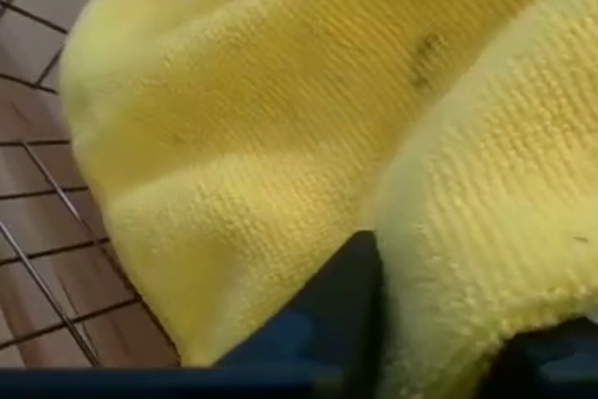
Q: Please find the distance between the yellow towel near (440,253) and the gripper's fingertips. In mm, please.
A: 33 mm
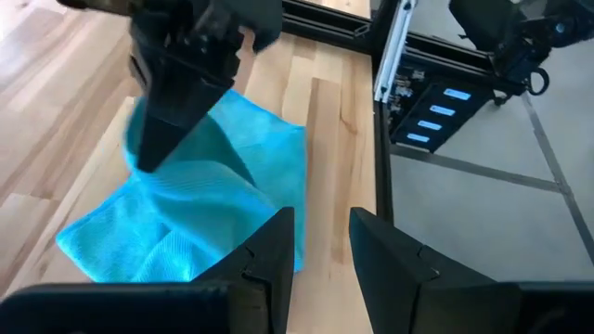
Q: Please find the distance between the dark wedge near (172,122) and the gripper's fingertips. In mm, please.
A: 148 mm
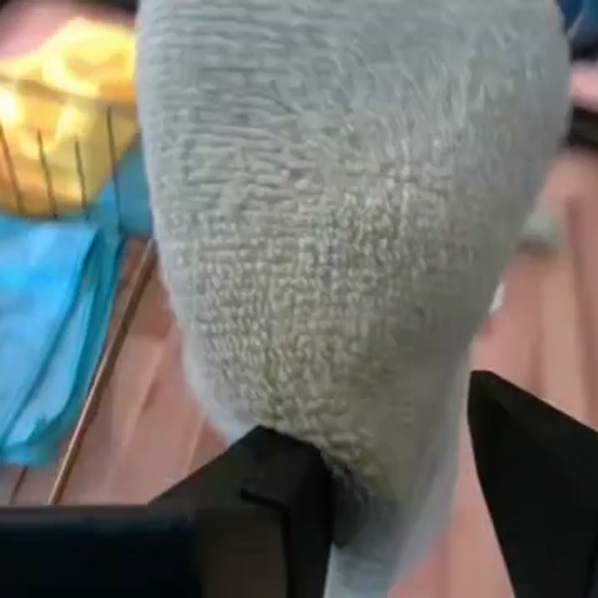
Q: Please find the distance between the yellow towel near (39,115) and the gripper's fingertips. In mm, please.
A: 439 mm
